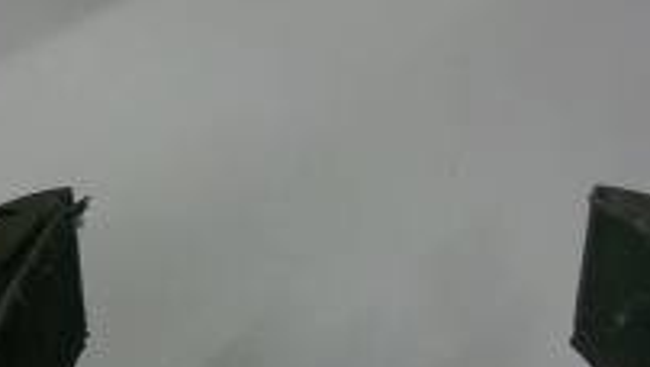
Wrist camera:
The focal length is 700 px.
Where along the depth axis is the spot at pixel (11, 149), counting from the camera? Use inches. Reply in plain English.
The camera sees the spot at pixel (11, 149) at a depth of 6.2 in.

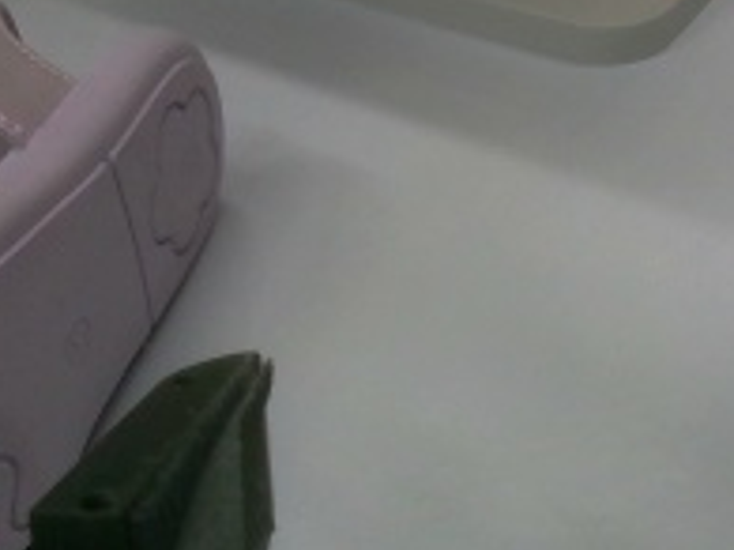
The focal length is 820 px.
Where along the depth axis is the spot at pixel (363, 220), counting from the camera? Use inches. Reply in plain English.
The camera sees the spot at pixel (363, 220) at a depth of 8.2 in.

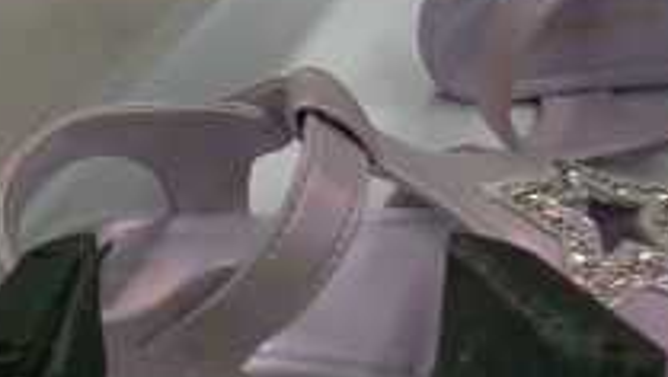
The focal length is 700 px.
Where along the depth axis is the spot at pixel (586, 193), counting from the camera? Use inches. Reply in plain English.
The camera sees the spot at pixel (586, 193) at a depth of 5.7 in.

